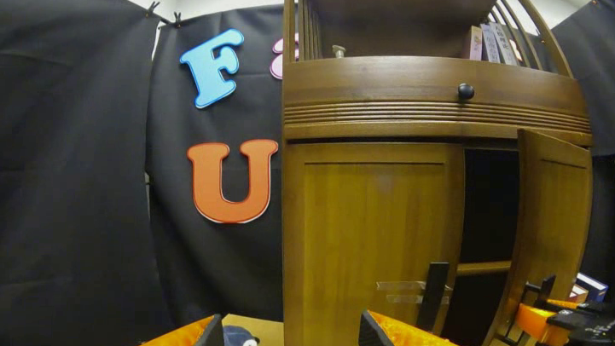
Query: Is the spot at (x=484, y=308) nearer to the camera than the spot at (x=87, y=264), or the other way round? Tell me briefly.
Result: That's the spot at (x=484, y=308).
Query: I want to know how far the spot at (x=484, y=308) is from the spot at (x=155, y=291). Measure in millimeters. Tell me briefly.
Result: Straight line: 918 millimetres.
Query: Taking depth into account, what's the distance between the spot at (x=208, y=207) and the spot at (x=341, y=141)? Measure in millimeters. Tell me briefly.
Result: Somewhere around 598 millimetres.
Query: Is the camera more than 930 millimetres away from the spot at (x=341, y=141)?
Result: No
